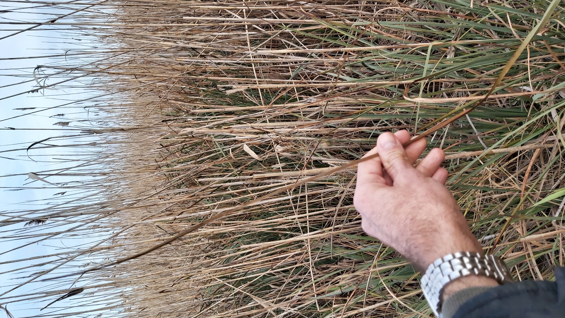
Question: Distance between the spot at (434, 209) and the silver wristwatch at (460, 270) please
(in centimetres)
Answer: approximately 5.4 cm

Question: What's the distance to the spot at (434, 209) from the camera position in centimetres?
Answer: approximately 33.5 cm

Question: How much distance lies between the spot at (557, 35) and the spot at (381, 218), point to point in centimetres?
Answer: approximately 30.4 cm

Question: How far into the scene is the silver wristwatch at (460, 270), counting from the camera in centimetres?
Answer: approximately 30.6 cm

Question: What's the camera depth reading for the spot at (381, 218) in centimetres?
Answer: approximately 34.7 cm

